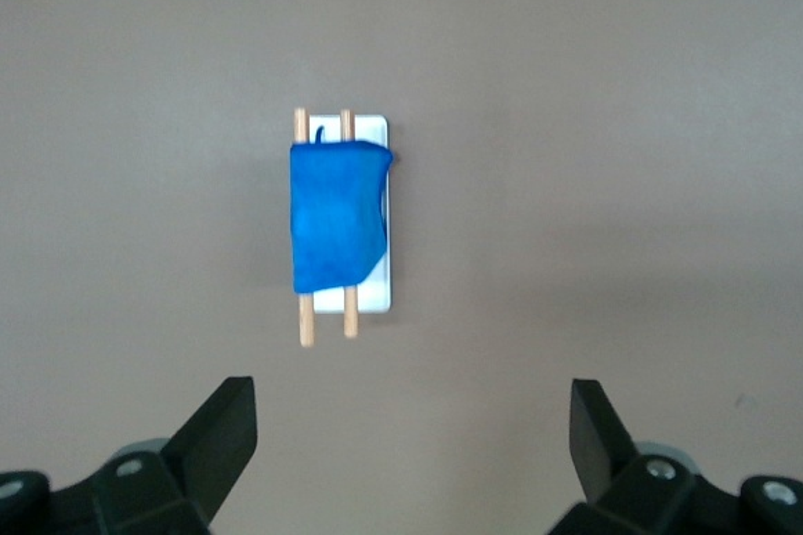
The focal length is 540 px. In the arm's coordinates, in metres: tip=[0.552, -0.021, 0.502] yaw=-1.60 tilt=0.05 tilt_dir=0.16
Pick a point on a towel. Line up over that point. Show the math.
Towel: at (335, 219)
Going straight down, the gripper lands at: (443, 243)
Error right in the image ≈ -0.106 m
Error up in the image ≈ 0.040 m
Image right, in the arm's axes = (cos(yaw), sin(yaw)) = (cos(-1.60), sin(-1.60)) = (-0.029, -1.000)
Image up, in the arm's axes = (-sin(yaw), cos(yaw)) = (1.000, -0.029)
Move = error right × image right + error up × image up = -0.106 × (-0.029, -1.000) + 0.040 × (1.000, -0.029) = (0.043, 0.105) m
Target = tip + move = (0.552, -0.021) + (0.043, 0.105) = (0.595, 0.084) m
Length of the move = √(0.043² + 0.105²) = 0.113 m
Already lined up (within 0.02 m)? 0.113 ≥ 0.02, so no
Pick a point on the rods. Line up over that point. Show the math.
Rods: at (307, 328)
Going straight down, the gripper lands at: (443, 243)
Error right in the image ≈ -0.140 m
Error up in the image ≈ -0.073 m
Image right, in the arm's axes = (cos(yaw), sin(yaw)) = (cos(-1.60), sin(-1.60)) = (-0.029, -1.000)
Image up, in the arm's axes = (-sin(yaw), cos(yaw)) = (1.000, -0.029)
Move = error right × image right + error up × image up = -0.140 × (-0.029, -1.000) + (-0.073) × (1.000, -0.029) = (-0.069, 0.142) m
Target = tip + move = (0.552, -0.021) + (-0.069, 0.142) = (0.483, 0.121) m
Length of the move = √((-0.069)² + 0.142²) = 0.158 m
Already lined up (within 0.02 m)? 0.158 ≥ 0.02, so no
